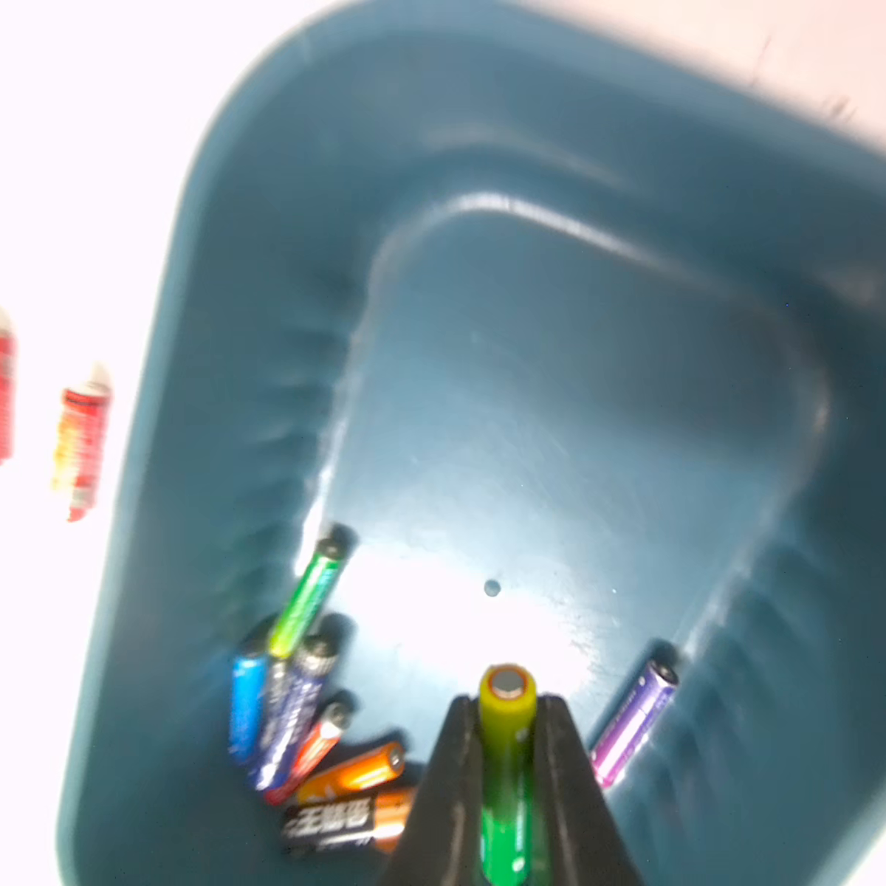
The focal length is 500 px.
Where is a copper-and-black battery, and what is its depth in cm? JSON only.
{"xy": [362, 819], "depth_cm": 17.1}
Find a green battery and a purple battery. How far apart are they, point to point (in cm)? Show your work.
Green battery: pixel (323, 570), depth ≈ 16.4 cm
Purple battery: pixel (313, 659), depth ≈ 16.6 cm
Offset across the image ≈ 2.9 cm
Depth offset = 16.6 − 16.4 = 0.2 cm
Straight-line distance = √(offset across the image² + depth offset²) = √(2.9² + 0.2²) = 2.9 cm
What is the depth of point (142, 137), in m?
0.15
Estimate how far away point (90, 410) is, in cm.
17.3
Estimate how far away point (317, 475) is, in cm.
16.5
